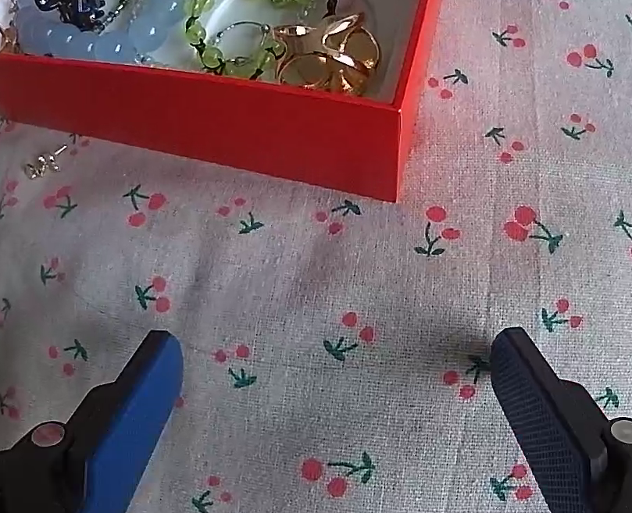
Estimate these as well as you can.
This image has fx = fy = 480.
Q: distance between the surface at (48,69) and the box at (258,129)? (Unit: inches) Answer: 2.6 in
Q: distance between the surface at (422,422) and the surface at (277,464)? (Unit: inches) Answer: 1.6 in
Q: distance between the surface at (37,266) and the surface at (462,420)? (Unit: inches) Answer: 5.7 in
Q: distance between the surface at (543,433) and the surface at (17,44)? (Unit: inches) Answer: 7.8 in
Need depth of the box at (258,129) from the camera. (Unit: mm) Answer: 120 mm
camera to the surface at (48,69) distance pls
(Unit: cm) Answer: 11.5 cm
